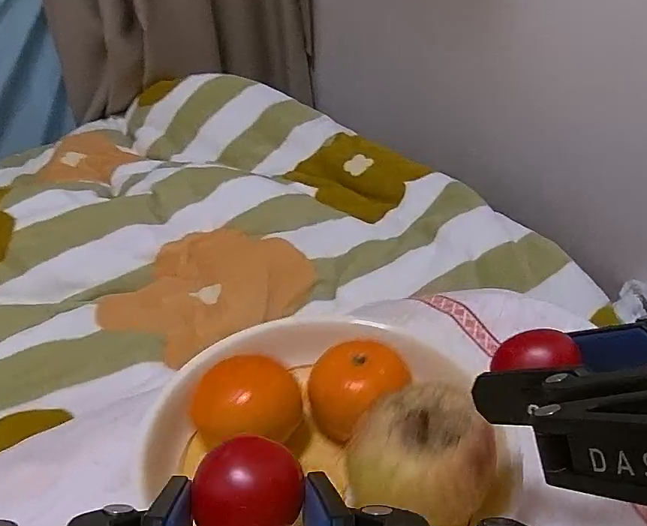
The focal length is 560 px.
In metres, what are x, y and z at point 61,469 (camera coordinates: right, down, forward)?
(-0.154, 0.119, 0.288)

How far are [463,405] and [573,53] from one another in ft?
2.65

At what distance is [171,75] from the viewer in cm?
117.4

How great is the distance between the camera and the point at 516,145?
3.352 feet

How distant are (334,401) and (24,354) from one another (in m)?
0.48

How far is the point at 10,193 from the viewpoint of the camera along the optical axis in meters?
0.81

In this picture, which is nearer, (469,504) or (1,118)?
(469,504)

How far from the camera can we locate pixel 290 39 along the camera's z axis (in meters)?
1.38

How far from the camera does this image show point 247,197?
83.2 cm

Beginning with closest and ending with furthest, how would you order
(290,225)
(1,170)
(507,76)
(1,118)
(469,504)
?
(469,504), (290,225), (507,76), (1,170), (1,118)

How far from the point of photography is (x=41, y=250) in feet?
2.41

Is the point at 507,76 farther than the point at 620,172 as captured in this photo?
Yes

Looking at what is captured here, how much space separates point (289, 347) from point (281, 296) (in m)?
0.36

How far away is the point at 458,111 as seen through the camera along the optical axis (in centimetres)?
111.0

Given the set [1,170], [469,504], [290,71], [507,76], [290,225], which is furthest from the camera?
[290,71]

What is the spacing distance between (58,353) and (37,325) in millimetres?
77

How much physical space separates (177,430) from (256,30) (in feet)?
4.23

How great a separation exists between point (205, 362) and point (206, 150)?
79.7 centimetres

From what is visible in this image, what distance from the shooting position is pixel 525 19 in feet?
2.89

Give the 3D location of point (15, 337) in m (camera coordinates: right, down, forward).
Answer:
(-0.385, 0.083, 0.625)

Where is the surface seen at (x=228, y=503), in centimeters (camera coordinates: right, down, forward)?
(-2.3, 5.9, 12.8)

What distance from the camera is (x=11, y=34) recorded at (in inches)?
45.31

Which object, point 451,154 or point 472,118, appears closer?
point 472,118
